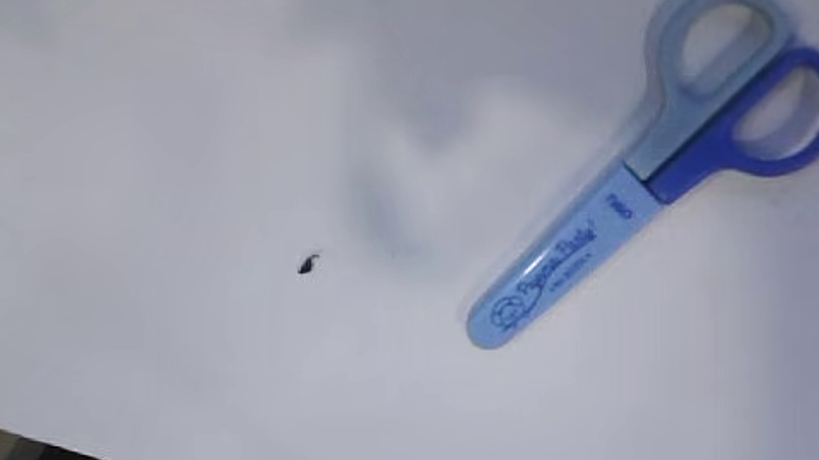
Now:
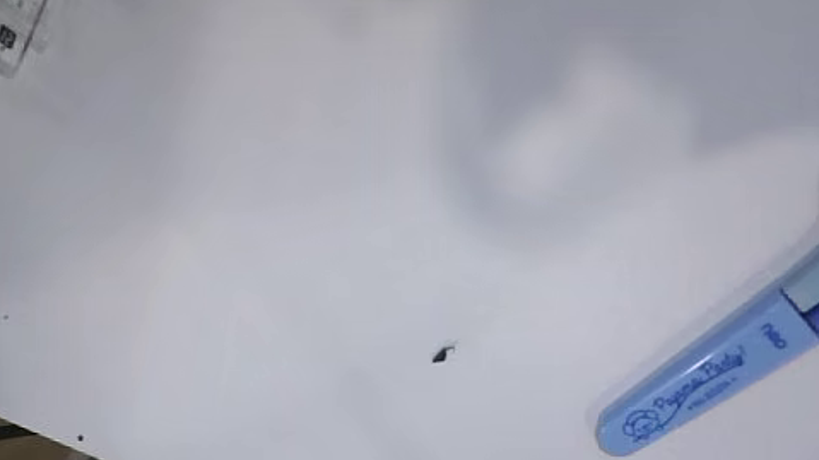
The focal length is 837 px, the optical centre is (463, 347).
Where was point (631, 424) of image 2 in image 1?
[498, 314]
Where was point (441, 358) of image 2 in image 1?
[307, 268]
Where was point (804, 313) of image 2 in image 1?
[644, 181]
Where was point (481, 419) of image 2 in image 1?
[355, 328]
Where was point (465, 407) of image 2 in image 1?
[339, 317]
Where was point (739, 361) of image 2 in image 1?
[591, 236]
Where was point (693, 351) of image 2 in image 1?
[550, 231]
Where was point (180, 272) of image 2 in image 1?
[36, 204]
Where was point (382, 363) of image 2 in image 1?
[251, 280]
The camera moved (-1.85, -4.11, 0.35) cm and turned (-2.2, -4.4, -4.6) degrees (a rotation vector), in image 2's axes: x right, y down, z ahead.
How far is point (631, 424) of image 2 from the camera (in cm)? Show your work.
In image 1: (498, 314)
Lens distortion: small
Without the rotation = (498, 314) rotated by (2.2, 4.4, 4.6) degrees = (567, 287)
Disparity in y = 287 - 424 = -137 px
Pixels from centre = 287 - 347 = -60 px
Depth = (focal length * move down - pixels from centre * move ahead) / disparity = (837 * (-4.11) - (-60) * 0.35) / (-137) = (-3440.07 - (-21)) / (-137) = -3419.07 / (-137) = 25.0 cm
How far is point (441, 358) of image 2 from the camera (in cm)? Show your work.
In image 1: (307, 268)
Lens distortion: small
Without the rotation = (307, 268) rotated by (2.2, 4.4, 4.6) degrees = (380, 227)
Disparity in y = 227 - 358 = -131 px
Pixels from centre = 227 - 347 = -120 px
Depth = (focal length * move down - pixels from centre * move ahead) / disparity = (837 * (-4.11) - (-120) * 0.35) / (-131) = (-3440.07 - (-42)) / (-131) = -3398.07 / (-131) = 25.9 cm
